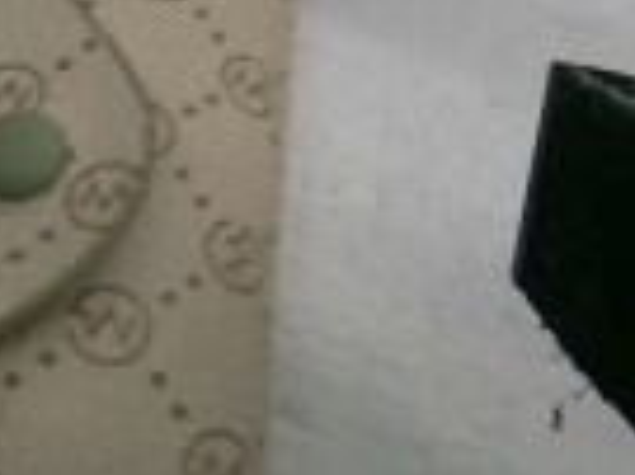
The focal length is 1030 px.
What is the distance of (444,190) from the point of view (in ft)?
0.488

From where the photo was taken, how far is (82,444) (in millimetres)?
97

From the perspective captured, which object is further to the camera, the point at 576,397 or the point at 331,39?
the point at 331,39

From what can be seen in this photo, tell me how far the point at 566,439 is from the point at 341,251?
3.5 cm

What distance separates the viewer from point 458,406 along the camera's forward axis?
13.3 centimetres

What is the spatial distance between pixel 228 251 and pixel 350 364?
27 mm

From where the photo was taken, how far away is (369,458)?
12.8cm

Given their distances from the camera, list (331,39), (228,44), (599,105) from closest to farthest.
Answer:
(599,105) < (228,44) < (331,39)

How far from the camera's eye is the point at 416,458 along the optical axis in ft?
0.424

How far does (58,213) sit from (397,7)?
0.081 meters

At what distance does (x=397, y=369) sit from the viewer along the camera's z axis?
0.441 feet

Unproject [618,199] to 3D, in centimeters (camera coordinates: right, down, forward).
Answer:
(2.5, -0.4, 9.9)

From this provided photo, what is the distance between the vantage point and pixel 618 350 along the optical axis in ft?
0.330

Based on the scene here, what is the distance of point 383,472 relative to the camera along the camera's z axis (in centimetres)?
12.8

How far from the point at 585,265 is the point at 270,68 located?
0.156 ft

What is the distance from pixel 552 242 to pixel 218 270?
0.109ft

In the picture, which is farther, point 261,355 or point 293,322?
point 293,322

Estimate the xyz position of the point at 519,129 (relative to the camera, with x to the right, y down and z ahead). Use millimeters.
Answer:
(27, -16, 156)

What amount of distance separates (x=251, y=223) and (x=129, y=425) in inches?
1.17

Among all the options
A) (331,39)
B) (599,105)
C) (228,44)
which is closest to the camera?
(599,105)

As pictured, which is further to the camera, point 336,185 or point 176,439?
point 336,185

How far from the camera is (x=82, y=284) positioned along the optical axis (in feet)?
0.340

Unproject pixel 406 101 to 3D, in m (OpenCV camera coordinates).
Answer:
(0.012, -0.020, 0.156)
